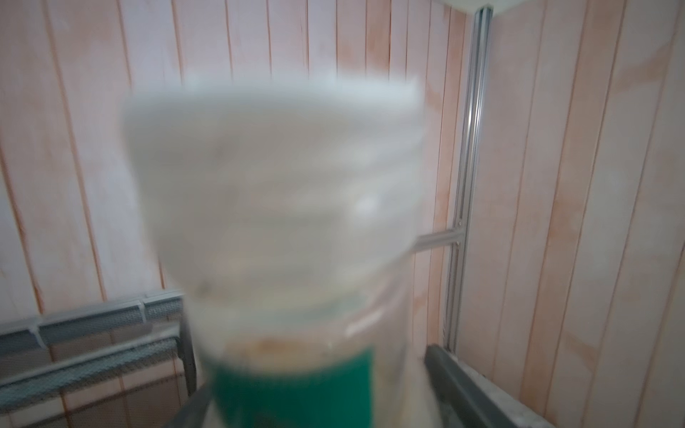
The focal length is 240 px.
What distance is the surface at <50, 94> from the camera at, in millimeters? about 309 millimeters
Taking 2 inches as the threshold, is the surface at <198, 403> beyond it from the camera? yes
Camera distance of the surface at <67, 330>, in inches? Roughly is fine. about 12 inches
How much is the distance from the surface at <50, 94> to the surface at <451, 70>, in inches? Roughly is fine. about 31 inches
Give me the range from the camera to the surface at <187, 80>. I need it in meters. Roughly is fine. about 0.38 meters
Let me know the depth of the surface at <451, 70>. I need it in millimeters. about 640 millimeters
